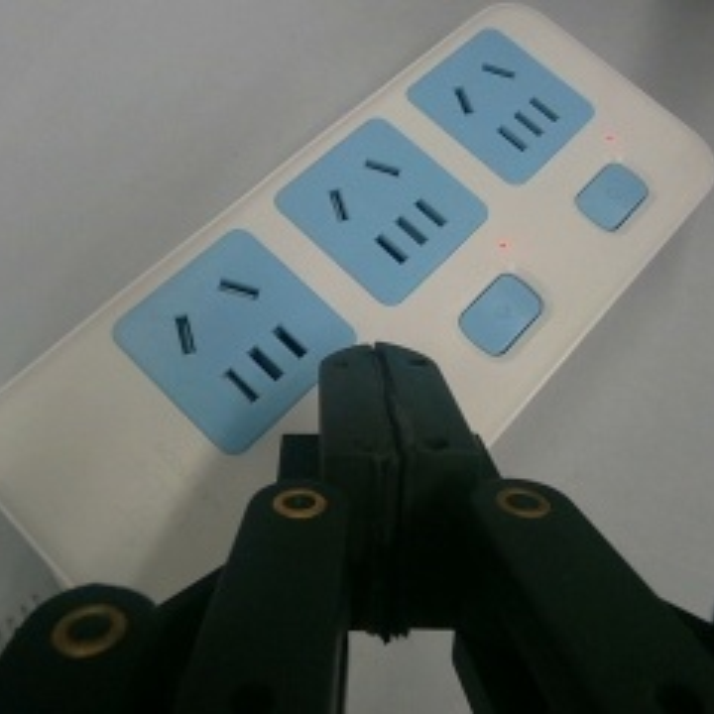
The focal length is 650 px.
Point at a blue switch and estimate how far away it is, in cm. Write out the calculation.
Pixel: (617, 191)
Opposite edges: (595, 178), (628, 212)
Apparent span = √((628 - 595)² + (212 - 178)²) = 47 px
Physical span ≈ 1.0 cm
Distance = focal length · physical span / apparent span = 650 · 1.0 / 47 = 13.8 cm
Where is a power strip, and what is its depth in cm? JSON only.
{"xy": [453, 230], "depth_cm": 13.5}
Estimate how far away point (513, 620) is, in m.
0.059
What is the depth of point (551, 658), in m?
0.051
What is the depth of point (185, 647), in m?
0.061
